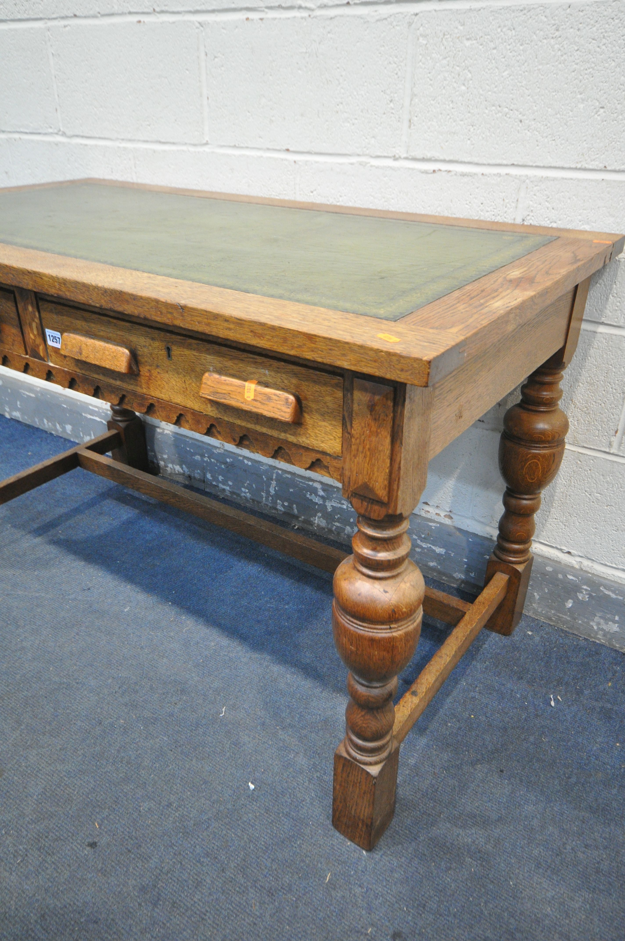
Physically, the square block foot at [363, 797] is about 0.17 metres in length.
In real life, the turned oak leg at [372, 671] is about 0.46 metres long.
